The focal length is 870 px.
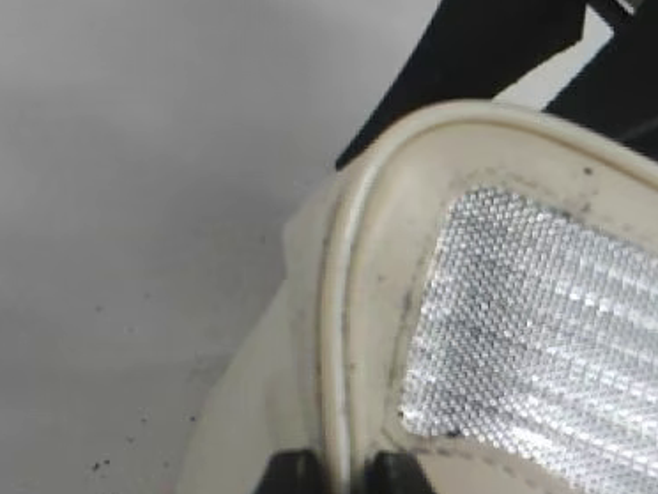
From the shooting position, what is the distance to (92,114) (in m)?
0.281

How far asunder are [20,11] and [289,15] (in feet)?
0.294

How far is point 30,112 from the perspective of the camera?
0.277m

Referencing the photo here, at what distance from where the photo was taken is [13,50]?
0.282 m

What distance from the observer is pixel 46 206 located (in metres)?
0.267

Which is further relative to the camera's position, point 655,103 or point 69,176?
point 69,176

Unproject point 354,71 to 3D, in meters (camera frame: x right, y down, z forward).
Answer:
(0.009, -0.062, 0.309)

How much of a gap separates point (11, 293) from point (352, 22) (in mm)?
151

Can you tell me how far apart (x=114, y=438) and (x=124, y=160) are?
88 mm

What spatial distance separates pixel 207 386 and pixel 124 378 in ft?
0.080

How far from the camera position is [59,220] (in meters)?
0.267

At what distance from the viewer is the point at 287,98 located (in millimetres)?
299

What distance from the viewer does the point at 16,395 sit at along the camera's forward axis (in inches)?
9.69

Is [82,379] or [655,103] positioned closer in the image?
[655,103]

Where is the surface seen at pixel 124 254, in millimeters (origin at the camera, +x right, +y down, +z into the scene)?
(-63, 2, 267)

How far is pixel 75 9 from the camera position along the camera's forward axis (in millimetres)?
292

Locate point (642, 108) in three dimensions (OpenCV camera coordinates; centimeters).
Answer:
(6.2, -2.7, 17.3)

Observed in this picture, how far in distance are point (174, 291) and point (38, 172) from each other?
0.184 feet

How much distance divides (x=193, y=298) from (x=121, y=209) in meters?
0.036

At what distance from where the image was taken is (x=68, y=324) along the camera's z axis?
0.840 feet
